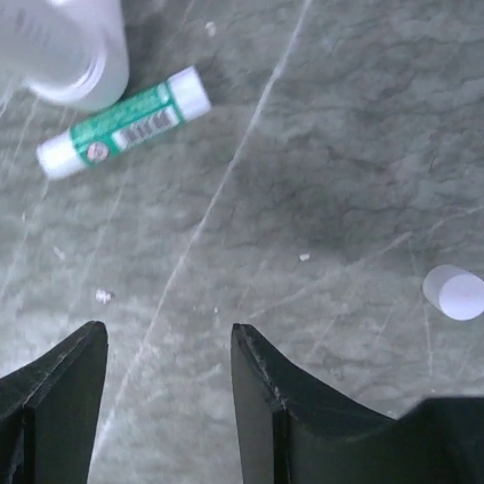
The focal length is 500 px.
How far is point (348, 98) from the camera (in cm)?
21.1
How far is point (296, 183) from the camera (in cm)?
22.1
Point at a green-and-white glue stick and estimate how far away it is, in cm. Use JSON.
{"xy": [170, 103], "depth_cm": 20.2}
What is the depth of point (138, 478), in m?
0.262
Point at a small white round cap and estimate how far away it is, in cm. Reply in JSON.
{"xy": [456, 290], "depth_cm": 20.1}
